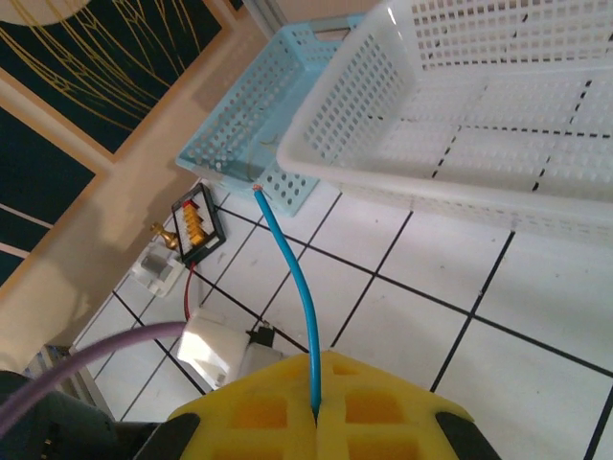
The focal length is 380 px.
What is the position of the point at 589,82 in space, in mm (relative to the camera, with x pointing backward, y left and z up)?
(-366, -277, 147)

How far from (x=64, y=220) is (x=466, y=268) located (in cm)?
60.3

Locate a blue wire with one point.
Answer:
[300,279]

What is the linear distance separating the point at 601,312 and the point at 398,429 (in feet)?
0.946

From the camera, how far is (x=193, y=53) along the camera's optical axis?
2.215ft

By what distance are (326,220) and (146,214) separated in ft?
1.313

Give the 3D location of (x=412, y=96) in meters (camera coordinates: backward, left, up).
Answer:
(-0.481, -0.135, 0.176)

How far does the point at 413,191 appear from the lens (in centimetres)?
27.9

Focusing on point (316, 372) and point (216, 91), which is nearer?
point (316, 372)

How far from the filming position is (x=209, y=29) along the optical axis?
2.236 feet

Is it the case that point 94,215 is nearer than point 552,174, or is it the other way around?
point 552,174

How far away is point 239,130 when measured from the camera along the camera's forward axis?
2.004 feet

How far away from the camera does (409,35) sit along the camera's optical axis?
45.5cm

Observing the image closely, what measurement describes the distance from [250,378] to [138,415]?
451 millimetres

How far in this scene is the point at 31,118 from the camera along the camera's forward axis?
1.786 ft

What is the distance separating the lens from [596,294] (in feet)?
0.902

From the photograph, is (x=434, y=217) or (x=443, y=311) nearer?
(x=443, y=311)

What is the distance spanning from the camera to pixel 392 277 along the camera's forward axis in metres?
0.369
